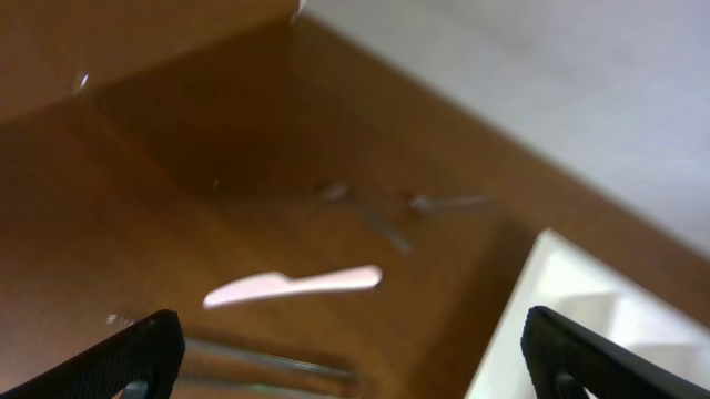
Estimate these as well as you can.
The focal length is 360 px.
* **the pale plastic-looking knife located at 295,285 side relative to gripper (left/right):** Left
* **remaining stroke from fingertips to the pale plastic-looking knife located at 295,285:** 22 centimetres
